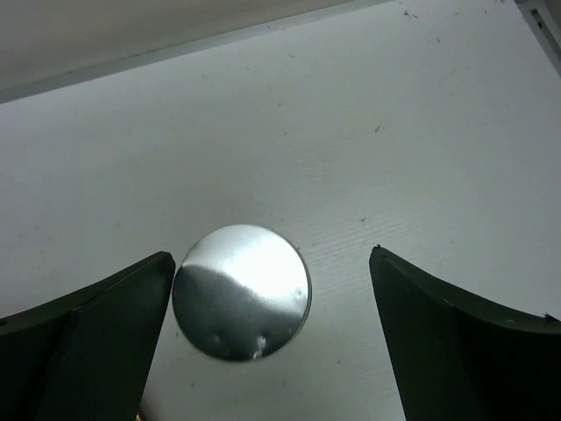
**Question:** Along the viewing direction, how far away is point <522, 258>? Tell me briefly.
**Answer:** In this image, the depth of point <522, 258> is roughly 28.5 cm.

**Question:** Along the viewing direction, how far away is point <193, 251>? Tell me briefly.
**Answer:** In this image, the depth of point <193, 251> is roughly 14.8 cm.

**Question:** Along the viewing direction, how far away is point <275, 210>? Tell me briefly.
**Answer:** In this image, the depth of point <275, 210> is roughly 30.6 cm.

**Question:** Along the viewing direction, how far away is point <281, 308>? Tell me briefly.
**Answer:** In this image, the depth of point <281, 308> is roughly 13.9 cm.

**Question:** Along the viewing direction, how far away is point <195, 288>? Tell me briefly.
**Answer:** In this image, the depth of point <195, 288> is roughly 14.3 cm.

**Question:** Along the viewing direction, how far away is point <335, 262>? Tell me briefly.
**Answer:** In this image, the depth of point <335, 262> is roughly 29.1 cm.

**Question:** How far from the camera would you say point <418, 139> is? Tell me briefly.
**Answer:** Measured from the camera, point <418, 139> is 31.9 cm away.

